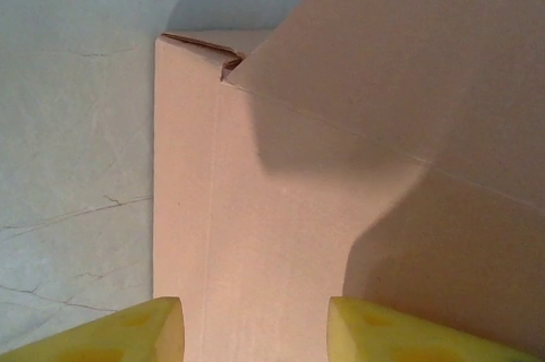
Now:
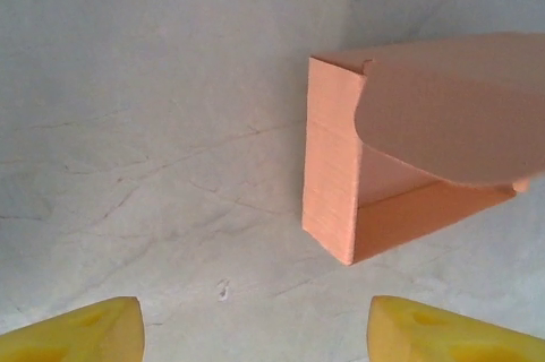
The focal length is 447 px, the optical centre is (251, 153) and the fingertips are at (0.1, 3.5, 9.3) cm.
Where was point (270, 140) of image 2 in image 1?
[135, 215]
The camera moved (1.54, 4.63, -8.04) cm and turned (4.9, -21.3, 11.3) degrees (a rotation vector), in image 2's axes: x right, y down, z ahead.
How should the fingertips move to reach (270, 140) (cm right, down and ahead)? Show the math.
Same point in image 1: (135, 215)
Lens distortion: small
Without the rotation = (135, 215) rotated by (-4.9, 21.3, -11.3) degrees = (321, 258)
Shift in y = 258 - 140 = 118 px
Pixels from centre = 258 - 153 = 105 px
Depth = (focal length * move down - pixels from centre * move ahead) / shift = (447 * 4.63 - 105 * (-8.04)) / 118 = (2069.61 - (-844.2)) / 118 = 2913.81 / 118 = 24.7 cm
Right of the camera = (x - centre x) * depth / focal length = (270 - 251) * 24.7 / 447 = 1.0 cm
Down from the camera = (y - centre y) * depth / focal length = (140 - 153) * 24.7 / 447 = -0.7 cm
Offset = (right, down, depth) - fingertips = (1.0, -0.7, 24.7) - (0.1, 3.5, 9.3) = (0.9, -4.2, 15.4) cm
Between the fingers? no
